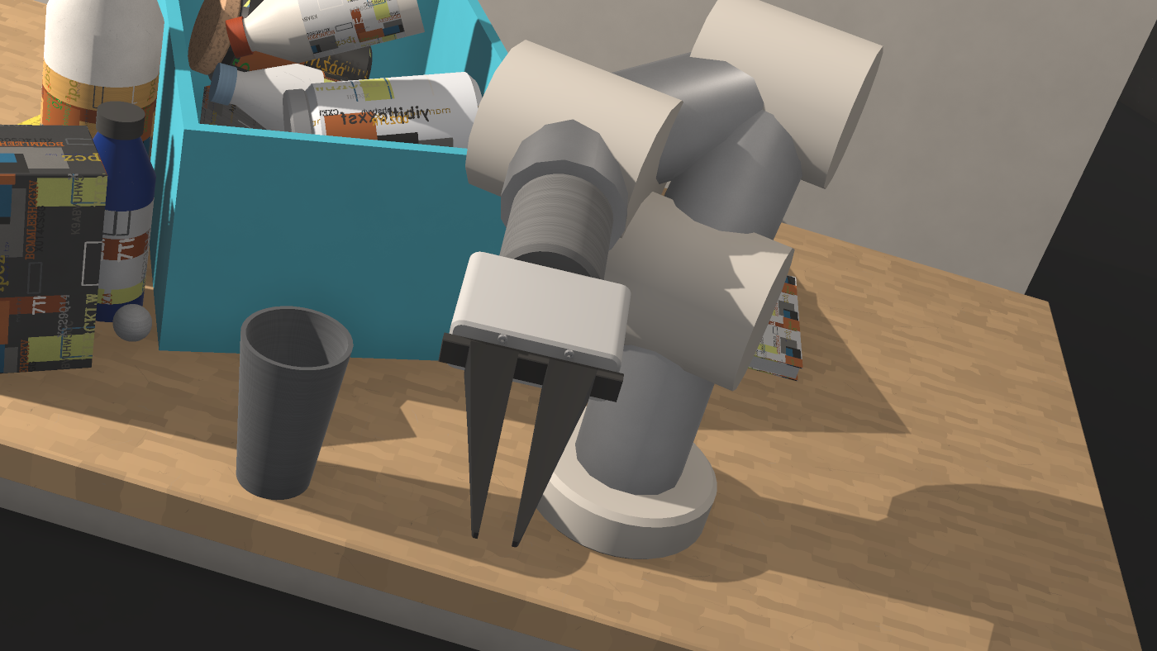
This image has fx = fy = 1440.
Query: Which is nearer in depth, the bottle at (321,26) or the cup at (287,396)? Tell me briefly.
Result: The cup is closer.
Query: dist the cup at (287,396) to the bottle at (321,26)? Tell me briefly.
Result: 0.380 m or so.
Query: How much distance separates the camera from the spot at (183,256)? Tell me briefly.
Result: Its depth is about 0.950 m.
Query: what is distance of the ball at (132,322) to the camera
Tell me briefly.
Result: That's 0.972 m.
